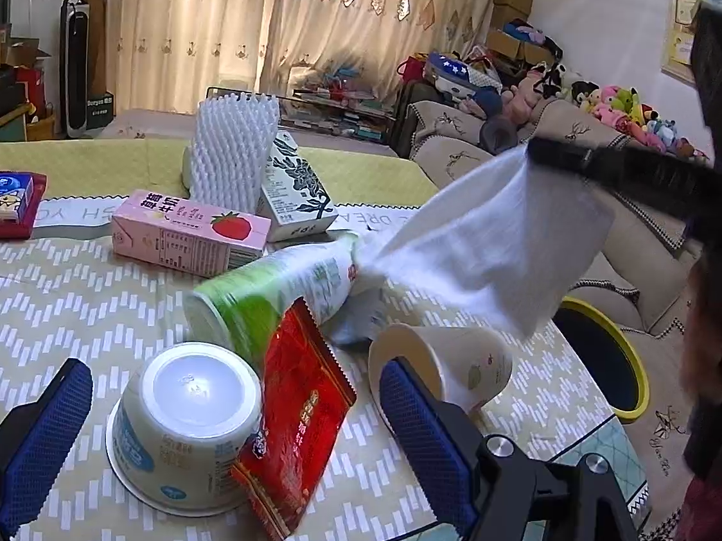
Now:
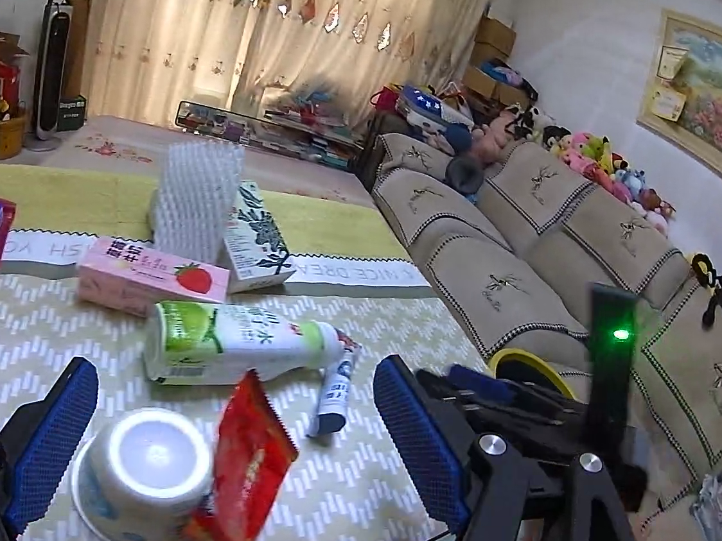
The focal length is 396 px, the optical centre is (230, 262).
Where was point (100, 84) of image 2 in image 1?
[125, 79]
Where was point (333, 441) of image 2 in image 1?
hidden
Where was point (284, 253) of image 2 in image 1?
[325, 198]
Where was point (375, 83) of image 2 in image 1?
[400, 54]
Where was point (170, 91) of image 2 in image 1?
[196, 79]
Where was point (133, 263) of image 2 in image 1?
[169, 213]
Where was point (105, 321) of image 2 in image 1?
[142, 274]
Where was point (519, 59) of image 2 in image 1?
[540, 18]
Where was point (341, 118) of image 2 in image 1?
[370, 91]
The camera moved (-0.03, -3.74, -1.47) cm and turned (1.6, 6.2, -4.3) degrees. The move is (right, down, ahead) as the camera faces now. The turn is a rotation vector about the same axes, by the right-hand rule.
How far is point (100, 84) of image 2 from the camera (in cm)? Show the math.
Match in image 1: (125, 79)
Lens distortion: too large to triangulate
Estimated depth ~ 257.3 cm
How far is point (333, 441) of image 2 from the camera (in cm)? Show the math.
Match in image 1: hidden, so can't triangulate
Estimated depth ~ 27.0 cm
